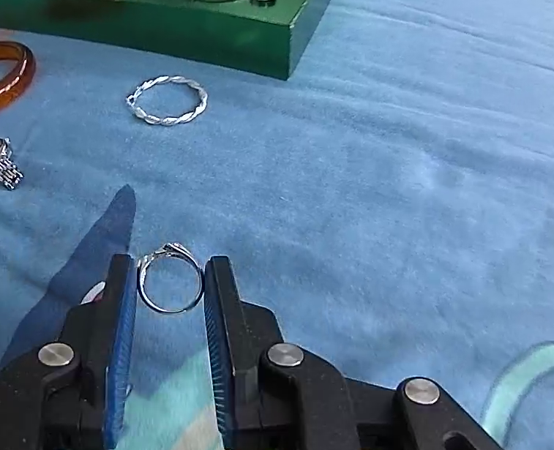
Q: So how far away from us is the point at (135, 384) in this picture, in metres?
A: 0.138 m.
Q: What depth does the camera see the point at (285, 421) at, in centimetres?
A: 7.7 cm.
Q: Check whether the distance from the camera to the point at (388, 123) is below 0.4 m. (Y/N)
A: Y.
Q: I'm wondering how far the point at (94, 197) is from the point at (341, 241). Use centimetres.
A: 10.4 cm.
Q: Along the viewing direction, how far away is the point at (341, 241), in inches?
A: 7.0 in.
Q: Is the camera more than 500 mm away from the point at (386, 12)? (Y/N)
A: N.
